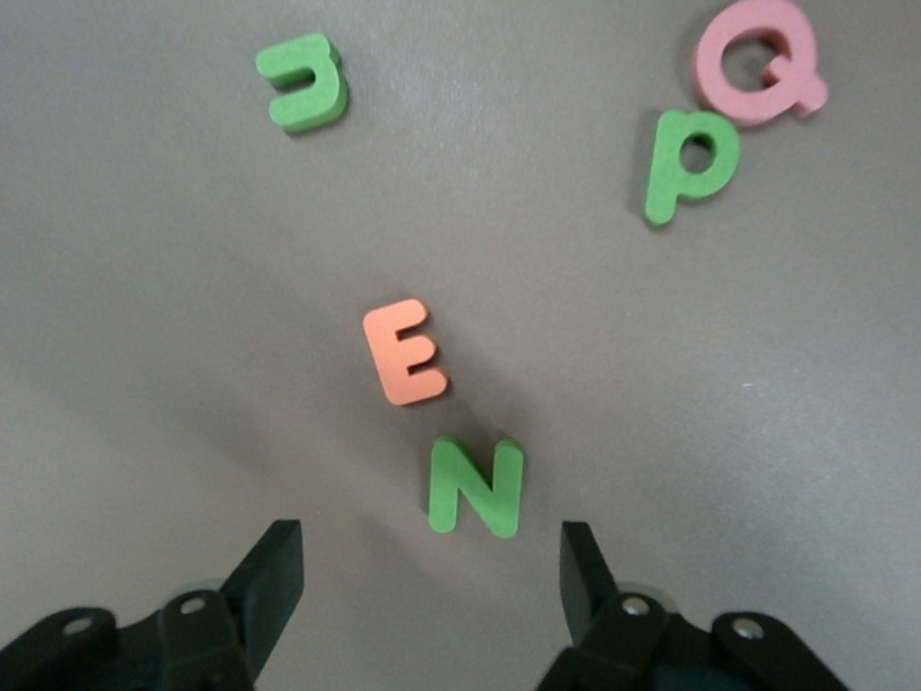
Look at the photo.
Prompt: In a copy of this image mirrored top-to-bottom, is the orange letter at (395, 353) to the right or left of the pink letter at (779, 22)?
a: right
b: left
Response: b

Prompt: If the image is read out row by row starting from the top, is the pink letter at (779, 22) reached before the green letter at (455, 474)?
a: yes
b: no
Response: a

Prompt: If the gripper moved left, as seen from its wrist camera, would that carry it toward the pink letter at (779, 22)?
a: no
b: yes
Response: a

